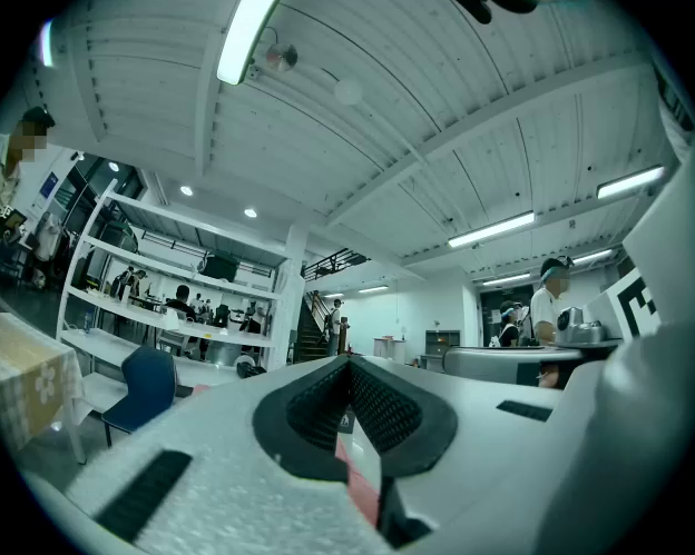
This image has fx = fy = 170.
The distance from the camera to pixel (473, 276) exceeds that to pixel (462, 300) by 58 cm.
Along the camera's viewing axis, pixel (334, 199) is 221 cm out.
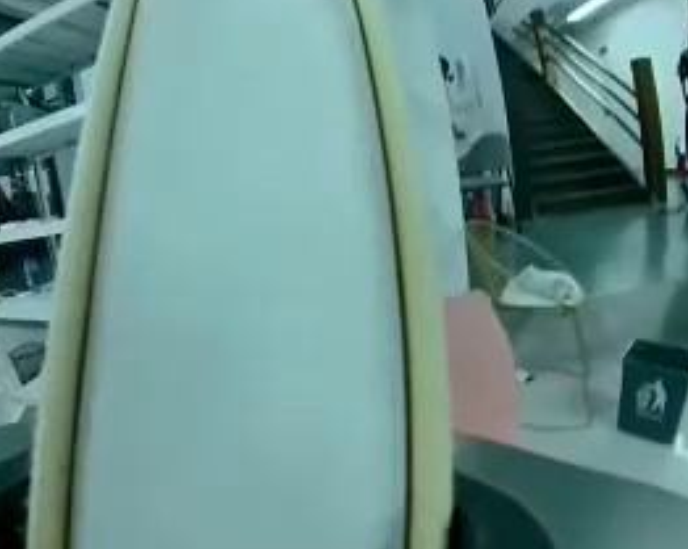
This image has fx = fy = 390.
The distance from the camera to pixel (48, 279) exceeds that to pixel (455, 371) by 132 cm.
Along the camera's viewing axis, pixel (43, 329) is 195 cm out.
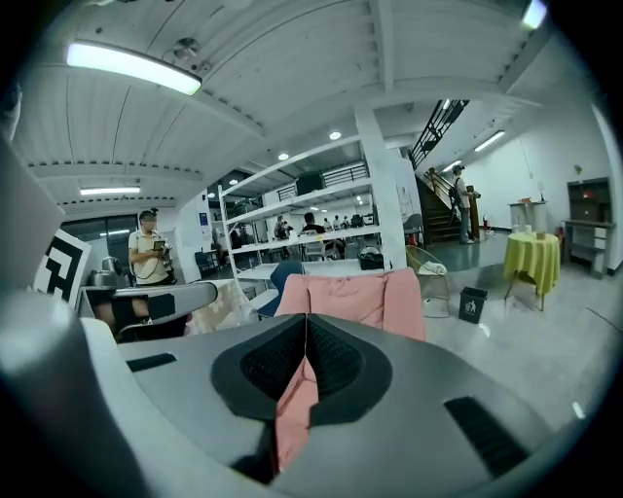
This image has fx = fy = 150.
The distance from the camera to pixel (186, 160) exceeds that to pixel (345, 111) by 51 cm.
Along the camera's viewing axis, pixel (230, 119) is 137 cm out.
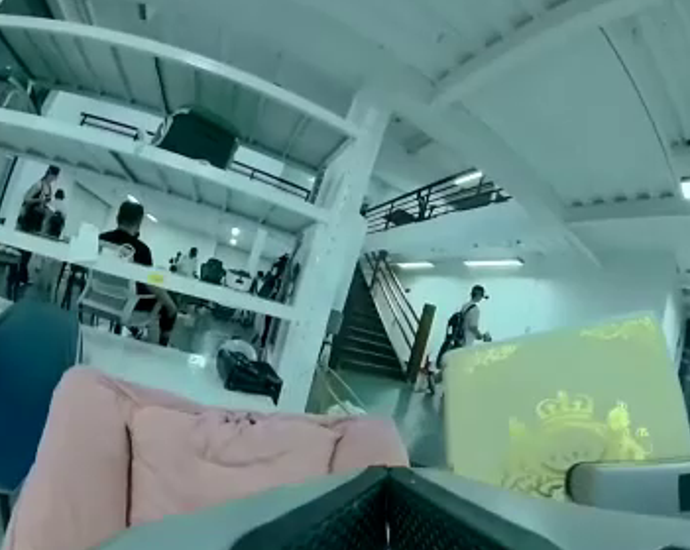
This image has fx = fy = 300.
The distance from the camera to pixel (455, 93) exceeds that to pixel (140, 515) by 150 cm.
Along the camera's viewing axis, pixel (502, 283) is 445 cm out.
